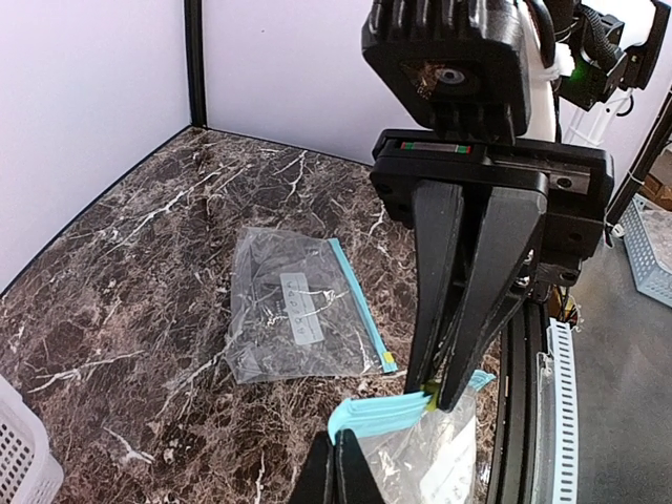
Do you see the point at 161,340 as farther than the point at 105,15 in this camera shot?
No

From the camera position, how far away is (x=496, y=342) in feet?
1.438

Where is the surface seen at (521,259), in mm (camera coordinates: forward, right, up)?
(109, 65, -2)

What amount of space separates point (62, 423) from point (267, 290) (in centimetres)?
31.2

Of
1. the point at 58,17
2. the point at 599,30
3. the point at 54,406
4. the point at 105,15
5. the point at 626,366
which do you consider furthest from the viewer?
the point at 105,15

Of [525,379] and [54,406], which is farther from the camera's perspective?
[525,379]

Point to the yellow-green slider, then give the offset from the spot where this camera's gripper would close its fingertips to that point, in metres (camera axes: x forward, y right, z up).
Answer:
(433, 397), offset (0.024, 0.035, 0.003)

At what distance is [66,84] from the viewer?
436 mm

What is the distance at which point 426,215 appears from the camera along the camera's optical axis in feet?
0.414

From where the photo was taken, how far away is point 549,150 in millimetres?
111

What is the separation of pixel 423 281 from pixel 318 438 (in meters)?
0.065

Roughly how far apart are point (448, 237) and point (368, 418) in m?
0.066

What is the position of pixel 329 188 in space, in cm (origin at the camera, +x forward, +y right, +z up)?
(64.1, 0.4, 11.7)

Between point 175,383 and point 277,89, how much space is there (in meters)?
0.632

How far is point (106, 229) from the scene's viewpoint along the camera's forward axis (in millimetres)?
517

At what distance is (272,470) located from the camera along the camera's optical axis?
0.310 m

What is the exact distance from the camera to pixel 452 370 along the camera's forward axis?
0.113 meters

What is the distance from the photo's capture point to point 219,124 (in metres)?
0.848
